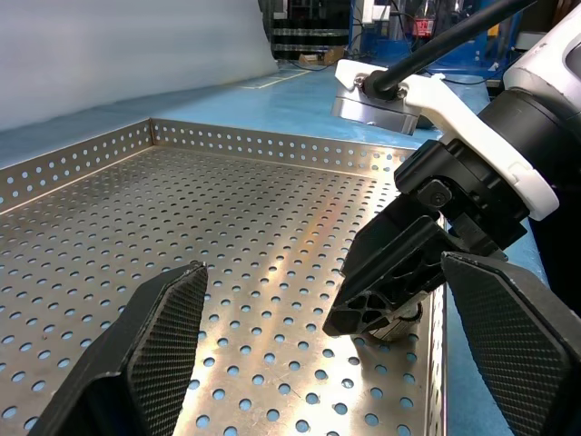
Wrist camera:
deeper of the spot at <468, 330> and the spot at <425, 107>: The spot at <425, 107>
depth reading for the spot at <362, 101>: 16 cm
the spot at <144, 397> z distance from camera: 6 cm
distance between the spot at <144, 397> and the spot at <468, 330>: 8 cm
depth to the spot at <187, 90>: 86 cm
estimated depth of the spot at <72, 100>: 65 cm
